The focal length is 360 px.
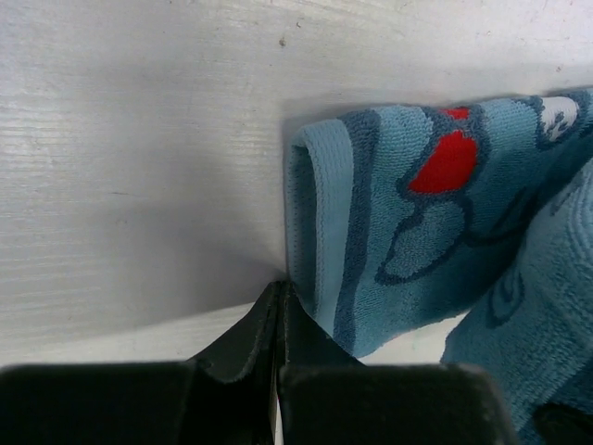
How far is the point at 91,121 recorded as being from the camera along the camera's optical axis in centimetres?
9.5

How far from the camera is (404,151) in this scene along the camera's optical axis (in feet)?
0.39

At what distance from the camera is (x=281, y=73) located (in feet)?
0.35

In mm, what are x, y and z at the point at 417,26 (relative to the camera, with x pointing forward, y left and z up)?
(114, -36, 63)

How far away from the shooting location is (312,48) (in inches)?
4.16

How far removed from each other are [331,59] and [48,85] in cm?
7.6

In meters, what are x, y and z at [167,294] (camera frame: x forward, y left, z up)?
(0.132, 0.050, -0.025)

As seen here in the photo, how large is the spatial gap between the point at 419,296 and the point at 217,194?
10.8 cm

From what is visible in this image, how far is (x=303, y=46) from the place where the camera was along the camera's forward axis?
0.343 feet

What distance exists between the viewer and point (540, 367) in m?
0.12

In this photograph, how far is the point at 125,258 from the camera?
11.9cm

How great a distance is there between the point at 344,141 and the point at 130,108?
6.0 cm

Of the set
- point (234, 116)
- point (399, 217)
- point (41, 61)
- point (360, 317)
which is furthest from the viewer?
point (360, 317)

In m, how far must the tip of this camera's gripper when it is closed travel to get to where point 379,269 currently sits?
0.04

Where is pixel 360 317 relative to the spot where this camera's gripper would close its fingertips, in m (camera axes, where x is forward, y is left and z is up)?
(0.013, -0.034, -0.017)

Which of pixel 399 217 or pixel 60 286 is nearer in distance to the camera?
pixel 60 286

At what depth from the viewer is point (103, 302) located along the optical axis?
124mm

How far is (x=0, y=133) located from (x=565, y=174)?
205 millimetres

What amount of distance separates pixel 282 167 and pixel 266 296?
4.4 centimetres

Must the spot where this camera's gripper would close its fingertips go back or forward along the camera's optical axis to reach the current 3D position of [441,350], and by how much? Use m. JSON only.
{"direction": "forward", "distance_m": 0.082}

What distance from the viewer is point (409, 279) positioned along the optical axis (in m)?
0.16

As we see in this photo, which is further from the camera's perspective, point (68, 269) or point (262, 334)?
point (68, 269)

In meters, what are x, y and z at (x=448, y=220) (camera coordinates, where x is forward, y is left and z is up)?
(0.149, -0.060, 0.002)

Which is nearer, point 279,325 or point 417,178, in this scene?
point 279,325

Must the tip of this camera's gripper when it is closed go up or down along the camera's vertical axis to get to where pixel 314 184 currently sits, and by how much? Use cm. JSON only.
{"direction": "up", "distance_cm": 3.8}

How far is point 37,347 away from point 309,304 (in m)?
0.10

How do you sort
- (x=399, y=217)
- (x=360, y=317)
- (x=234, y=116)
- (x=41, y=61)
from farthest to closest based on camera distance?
1. (x=360, y=317)
2. (x=399, y=217)
3. (x=234, y=116)
4. (x=41, y=61)
